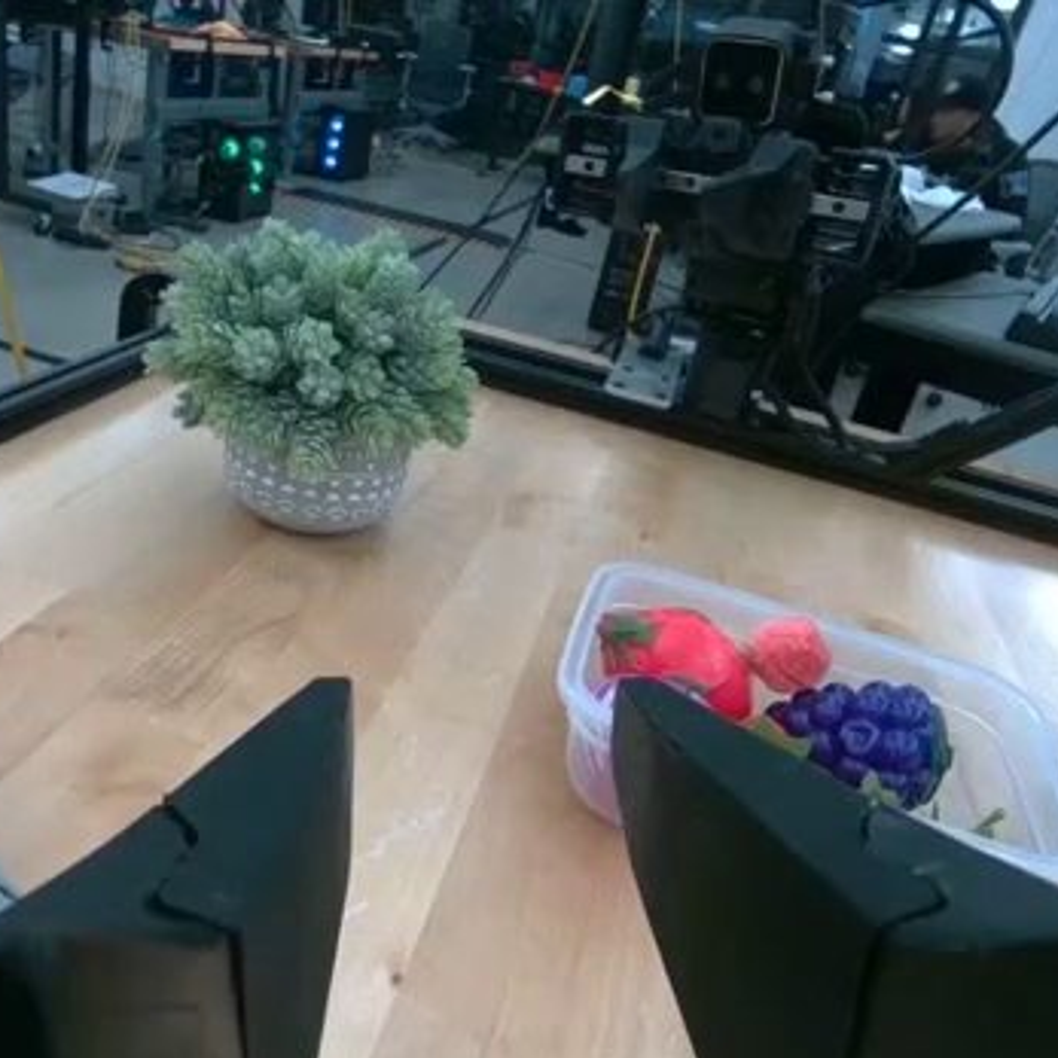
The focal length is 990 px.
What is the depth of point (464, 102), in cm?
437.6
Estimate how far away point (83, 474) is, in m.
0.51
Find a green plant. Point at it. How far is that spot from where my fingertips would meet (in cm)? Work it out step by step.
Where the fingertips would meet: at (492, 731), depth ≈ 11.0 cm
Green plant: at (321, 370), depth ≈ 41.9 cm
Ahead = object depth − fingertip depth = 41.9 − 11.0 = 30.9 cm
Right of the fingertips ≈ -4.4 cm
Down from the fingertips ≈ -9.9 cm
Straight-line distance = √(ahead² + right² + down²) = √(30.9² + (-4.4)² + (-9.9)²) = 32.7 cm
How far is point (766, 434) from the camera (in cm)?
72.2
